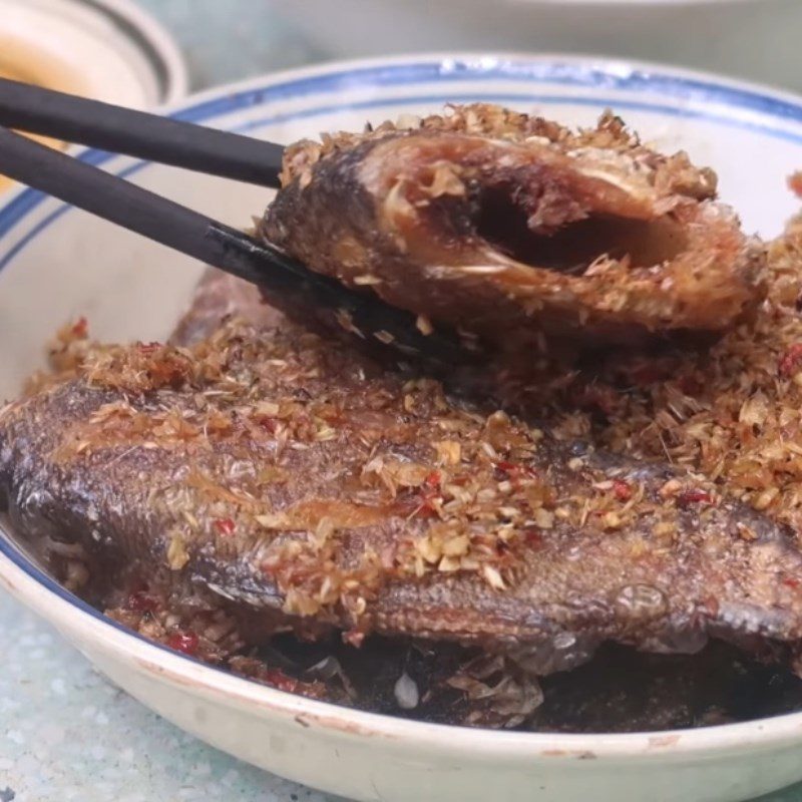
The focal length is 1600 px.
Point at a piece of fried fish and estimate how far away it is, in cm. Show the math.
Pixel: (520, 229)
Edges: (280, 192), (761, 265)
Apparent span = √((761 − 280)² + (265 − 192)²) = 487 px
Actual span ≈ 8.0 cm
Distance = focal length × actual span ÷ apparent span = 1600 × 8.0 ÷ 487 = 26.3 cm
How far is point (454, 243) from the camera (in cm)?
25.6
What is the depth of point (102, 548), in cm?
27.4
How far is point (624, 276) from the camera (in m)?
0.262
